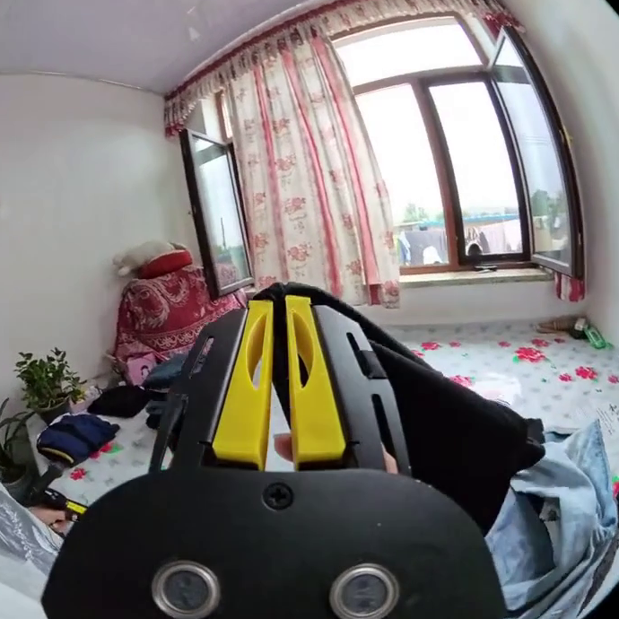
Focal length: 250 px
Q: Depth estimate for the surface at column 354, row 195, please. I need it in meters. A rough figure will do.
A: 1.75 m
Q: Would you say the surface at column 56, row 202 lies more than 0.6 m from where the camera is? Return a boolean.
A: True
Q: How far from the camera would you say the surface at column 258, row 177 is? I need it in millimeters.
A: 1944 mm
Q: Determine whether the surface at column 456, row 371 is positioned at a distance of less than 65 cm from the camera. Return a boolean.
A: False
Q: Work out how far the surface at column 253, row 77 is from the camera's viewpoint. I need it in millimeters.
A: 1679 mm
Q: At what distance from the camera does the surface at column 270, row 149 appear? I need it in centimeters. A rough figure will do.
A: 184 cm
